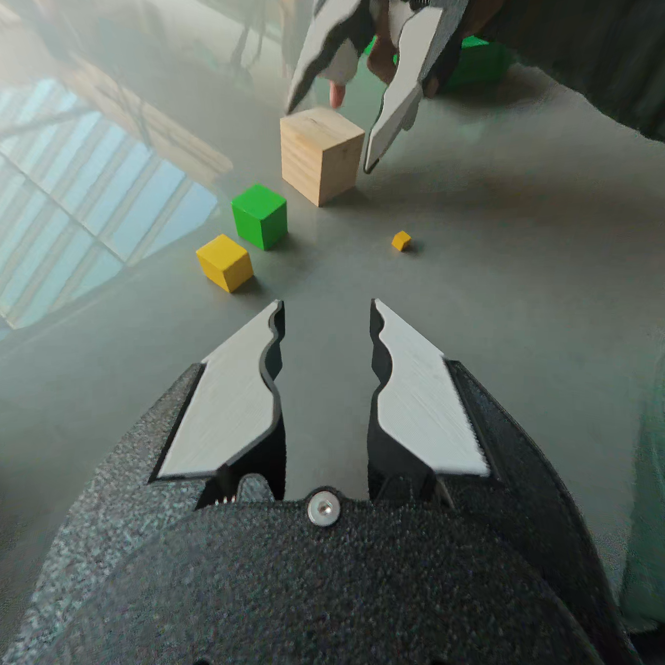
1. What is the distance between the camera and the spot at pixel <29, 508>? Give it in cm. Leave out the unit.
13.4
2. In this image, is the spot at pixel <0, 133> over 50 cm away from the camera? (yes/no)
no
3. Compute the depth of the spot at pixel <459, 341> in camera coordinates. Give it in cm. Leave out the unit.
20.6
